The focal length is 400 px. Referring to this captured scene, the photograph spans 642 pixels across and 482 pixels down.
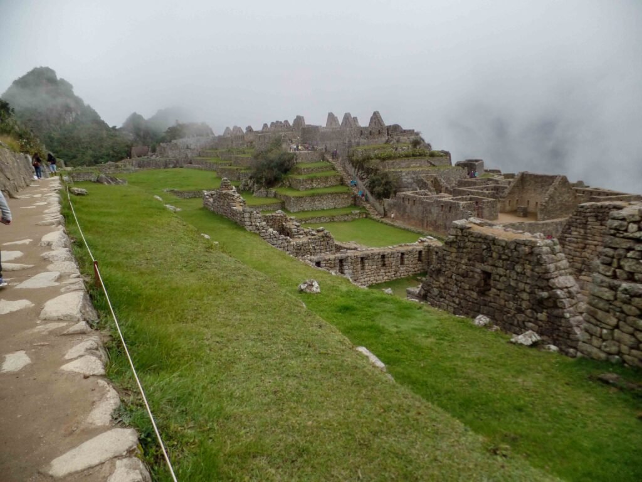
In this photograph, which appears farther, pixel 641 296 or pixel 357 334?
pixel 357 334

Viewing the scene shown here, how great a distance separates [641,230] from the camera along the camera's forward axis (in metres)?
5.01

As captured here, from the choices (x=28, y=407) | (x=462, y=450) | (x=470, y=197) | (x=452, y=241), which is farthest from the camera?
(x=470, y=197)

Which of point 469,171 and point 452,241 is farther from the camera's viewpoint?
point 469,171

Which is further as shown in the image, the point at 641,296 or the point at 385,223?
the point at 385,223

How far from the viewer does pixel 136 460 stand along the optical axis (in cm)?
228

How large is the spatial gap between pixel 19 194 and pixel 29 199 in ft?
5.08

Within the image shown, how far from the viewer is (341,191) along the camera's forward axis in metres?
35.0

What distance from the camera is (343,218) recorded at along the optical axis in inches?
1235

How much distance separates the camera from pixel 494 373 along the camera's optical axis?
17.5 ft

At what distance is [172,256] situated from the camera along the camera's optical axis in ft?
26.4

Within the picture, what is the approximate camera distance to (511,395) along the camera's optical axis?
4.86 m

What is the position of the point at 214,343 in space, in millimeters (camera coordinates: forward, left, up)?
(4648, 1238, -1194)

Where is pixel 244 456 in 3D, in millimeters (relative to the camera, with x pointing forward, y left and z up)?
(2943, 567, -1589)

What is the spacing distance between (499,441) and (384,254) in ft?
35.1

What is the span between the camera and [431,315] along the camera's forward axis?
291 inches

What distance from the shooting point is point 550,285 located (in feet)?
21.3

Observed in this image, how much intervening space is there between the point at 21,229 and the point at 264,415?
6.86m

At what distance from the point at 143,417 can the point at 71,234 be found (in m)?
6.58

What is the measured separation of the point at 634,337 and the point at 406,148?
3562 cm

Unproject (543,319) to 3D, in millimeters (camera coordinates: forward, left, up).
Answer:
(6582, -3677, -1288)

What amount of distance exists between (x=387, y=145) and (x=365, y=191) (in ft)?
25.3

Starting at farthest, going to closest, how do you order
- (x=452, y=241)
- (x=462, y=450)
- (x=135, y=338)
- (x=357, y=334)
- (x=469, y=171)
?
(x=469, y=171) > (x=452, y=241) > (x=357, y=334) > (x=135, y=338) > (x=462, y=450)
